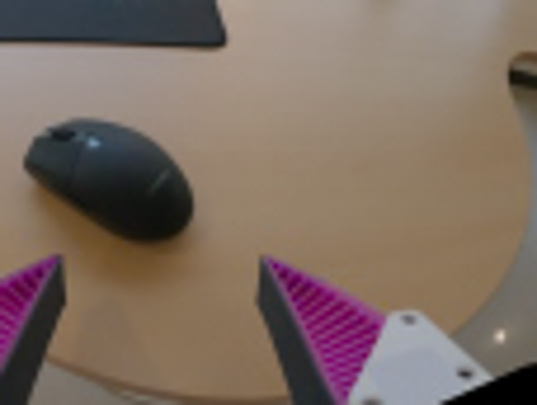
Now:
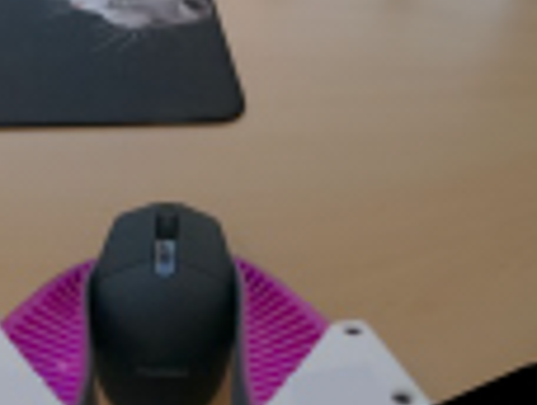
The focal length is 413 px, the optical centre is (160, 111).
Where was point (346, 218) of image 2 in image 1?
[298, 109]
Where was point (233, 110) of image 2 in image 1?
[216, 40]
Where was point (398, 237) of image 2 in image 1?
[339, 126]
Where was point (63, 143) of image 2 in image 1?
[94, 52]
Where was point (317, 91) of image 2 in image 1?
[283, 38]
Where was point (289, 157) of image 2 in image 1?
[257, 71]
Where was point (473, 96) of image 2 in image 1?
[416, 56]
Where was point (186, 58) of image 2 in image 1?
[185, 11]
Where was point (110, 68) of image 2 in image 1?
[129, 12]
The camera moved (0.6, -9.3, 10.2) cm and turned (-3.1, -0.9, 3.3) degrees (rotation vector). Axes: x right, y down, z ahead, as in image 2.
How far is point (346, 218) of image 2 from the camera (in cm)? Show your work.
Same point in image 1: (298, 109)
Lens distortion: too large to triangulate
Depth ≈ 23.0 cm
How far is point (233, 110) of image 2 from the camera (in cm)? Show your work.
Same point in image 1: (216, 40)
Lens distortion: small
Without the rotation = (216, 40) rotated by (3.1, 0.9, -3.3) degrees = (218, 13)
Disparity in y = 13 − 110 = -97 px
Pixels from centre = 13 − 111 = -98 px
Depth = (focal length × move down − pixels from centre × move ahead) / disparity = (413 × (-9.3) − (-98) × 10.2) / (-97) = (-3840.9 − (-999.6)) / (-97) = -2841.3 / (-97) = 29.3 cm
